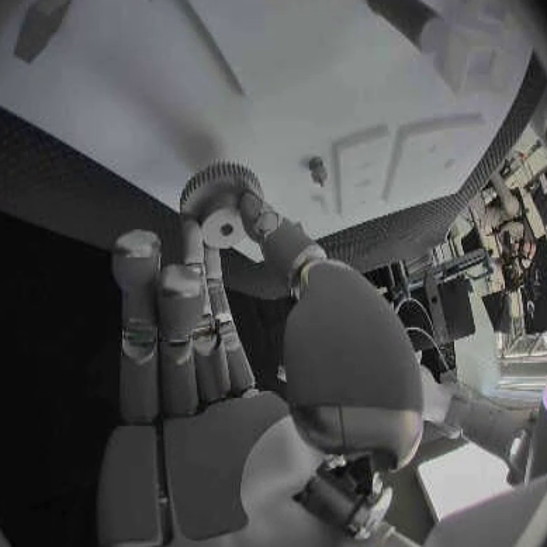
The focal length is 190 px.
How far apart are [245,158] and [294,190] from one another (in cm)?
6.9

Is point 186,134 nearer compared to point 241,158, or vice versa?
point 186,134

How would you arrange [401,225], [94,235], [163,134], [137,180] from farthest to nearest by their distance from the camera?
[401,225], [94,235], [137,180], [163,134]

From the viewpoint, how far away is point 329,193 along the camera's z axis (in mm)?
211

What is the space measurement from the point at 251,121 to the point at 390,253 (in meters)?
0.526

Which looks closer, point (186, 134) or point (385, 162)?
point (186, 134)

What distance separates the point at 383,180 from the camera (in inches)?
7.59

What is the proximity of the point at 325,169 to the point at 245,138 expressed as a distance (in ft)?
0.244

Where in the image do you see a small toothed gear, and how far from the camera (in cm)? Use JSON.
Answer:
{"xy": [222, 210], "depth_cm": 11.3}

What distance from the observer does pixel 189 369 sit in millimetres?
79

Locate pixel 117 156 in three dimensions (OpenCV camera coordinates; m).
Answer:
(-0.114, -0.072, 0.101)

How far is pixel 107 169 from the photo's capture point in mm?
108

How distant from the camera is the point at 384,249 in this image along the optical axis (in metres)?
0.460

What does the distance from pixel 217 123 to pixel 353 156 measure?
0.117 m

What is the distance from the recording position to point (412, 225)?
0.342 meters

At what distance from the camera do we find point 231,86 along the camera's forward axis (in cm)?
9.2

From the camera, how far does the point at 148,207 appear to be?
0.536 feet

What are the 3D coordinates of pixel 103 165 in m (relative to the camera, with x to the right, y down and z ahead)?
(-0.130, -0.070, 0.101)
